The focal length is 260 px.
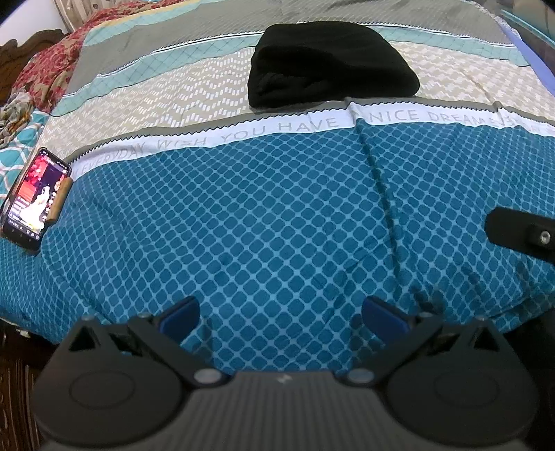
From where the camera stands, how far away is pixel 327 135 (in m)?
0.26

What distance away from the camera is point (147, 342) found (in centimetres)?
7.0

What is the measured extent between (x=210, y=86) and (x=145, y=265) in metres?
0.31

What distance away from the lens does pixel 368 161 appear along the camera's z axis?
22.4 cm

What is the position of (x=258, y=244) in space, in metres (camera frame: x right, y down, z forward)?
(-0.021, 0.006, 0.200)

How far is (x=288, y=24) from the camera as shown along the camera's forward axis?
31.4 centimetres

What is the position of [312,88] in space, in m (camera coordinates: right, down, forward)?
(0.033, -0.178, 0.270)

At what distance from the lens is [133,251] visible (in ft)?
0.67

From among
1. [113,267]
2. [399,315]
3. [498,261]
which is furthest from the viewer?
[113,267]

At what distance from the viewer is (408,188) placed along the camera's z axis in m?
0.21

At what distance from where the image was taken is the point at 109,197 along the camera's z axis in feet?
0.81

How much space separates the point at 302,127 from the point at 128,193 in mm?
213

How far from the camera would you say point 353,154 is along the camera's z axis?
233 mm

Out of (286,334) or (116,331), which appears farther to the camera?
(286,334)

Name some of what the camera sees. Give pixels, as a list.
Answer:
- lit phone [35, 198]

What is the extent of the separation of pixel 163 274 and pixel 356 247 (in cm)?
15.5

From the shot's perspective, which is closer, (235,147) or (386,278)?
(386,278)

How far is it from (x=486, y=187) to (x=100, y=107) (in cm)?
72.6
